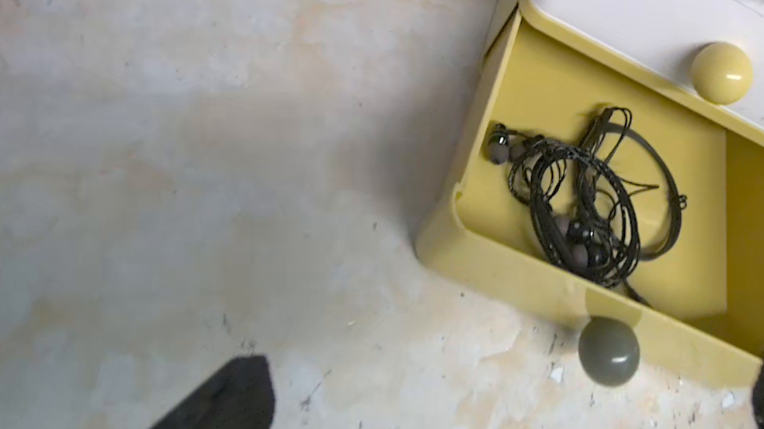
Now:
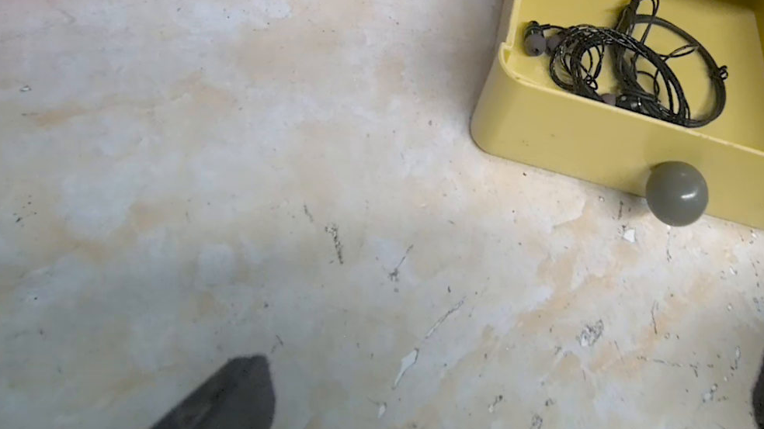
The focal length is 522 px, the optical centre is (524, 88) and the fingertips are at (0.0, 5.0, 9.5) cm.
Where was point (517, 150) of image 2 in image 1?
[458, 273]
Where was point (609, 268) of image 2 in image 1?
[530, 410]
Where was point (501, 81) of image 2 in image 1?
[448, 224]
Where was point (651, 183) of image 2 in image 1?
[587, 332]
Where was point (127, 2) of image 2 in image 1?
[71, 50]
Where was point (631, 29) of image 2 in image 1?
[600, 142]
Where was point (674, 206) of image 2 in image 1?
[604, 368]
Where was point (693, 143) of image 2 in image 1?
[632, 310]
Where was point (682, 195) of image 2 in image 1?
[613, 358]
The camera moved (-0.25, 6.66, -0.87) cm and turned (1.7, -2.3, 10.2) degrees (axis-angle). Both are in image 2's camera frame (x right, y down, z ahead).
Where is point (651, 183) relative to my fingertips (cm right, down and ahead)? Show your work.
In image 1: (587, 332)
Lens distortion: small
Corrected for the turn = (587, 332) rotated by (-1.7, 2.3, -10.2) degrees = (654, 336)
Shift in y = 336 - 183 = 153 px
Pixels from centre = 336 - 88 = 248 px
Depth = (focal length * move down - pixels from centre * move ahead) / shift = (522 * 6.66 - 248 * (-0.87)) / 153 = (3476.52 - (-215.76)) / 153 = 3692.28 / 153 = 24.1 cm
Right of the camera: about 5.9 cm
Down from the camera: about 4.2 cm
From the fingertips = (right, down, depth) - fingertips = (5.9, 4.2, 24.1) - (0.0, 5.0, 9.5) = (5.9, -0.8, 14.6) cm
Between the fingers? no
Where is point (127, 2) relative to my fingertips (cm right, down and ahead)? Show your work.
In image 1: (71, 50)
Lens distortion: small
Corrected for the turn = (71, 50) rotated by (-1.7, 2.3, -10.2) degrees = (108, 143)
Shift in y = 143 - 2 = 141 px
Pixels from centre = 143 - 88 = 55 px
Depth = (focal length * move down - pixels from centre * move ahead) / shift = (522 * 6.66 - 55 * (-0.87)) / 141 = (3476.52 - (-47.85)) / 141 = 3524.37 / 141 = 25.0 cm
Right of the camera: about -19.0 cm
Down from the camera: about -3.9 cm
From the fingertips = (right, down, depth) - fingertips = (-19.0, -3.9, 25.0) - (0.0, 5.0, 9.5) = (-19.0, -8.9, 15.5) cm
Between the fingers? no
